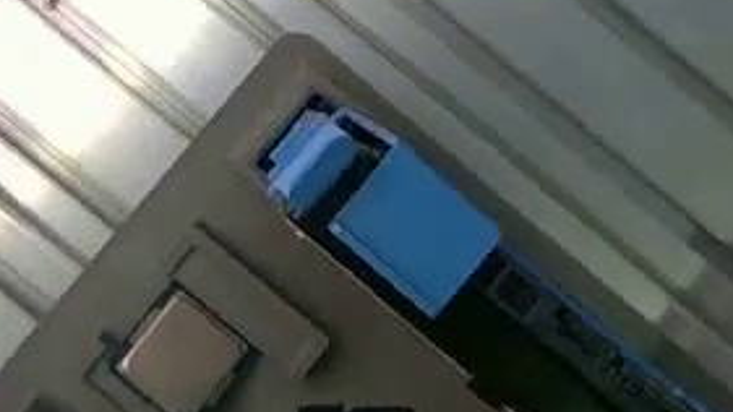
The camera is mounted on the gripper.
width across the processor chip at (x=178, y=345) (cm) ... 3
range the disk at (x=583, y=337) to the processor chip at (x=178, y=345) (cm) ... 17
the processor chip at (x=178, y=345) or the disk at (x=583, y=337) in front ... disk
